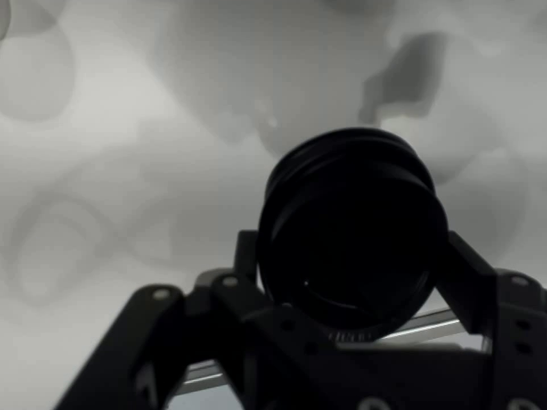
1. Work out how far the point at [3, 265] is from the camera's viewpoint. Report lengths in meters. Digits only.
0.339
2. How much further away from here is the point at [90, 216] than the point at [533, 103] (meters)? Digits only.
0.066
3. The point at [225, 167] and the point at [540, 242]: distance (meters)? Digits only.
0.213
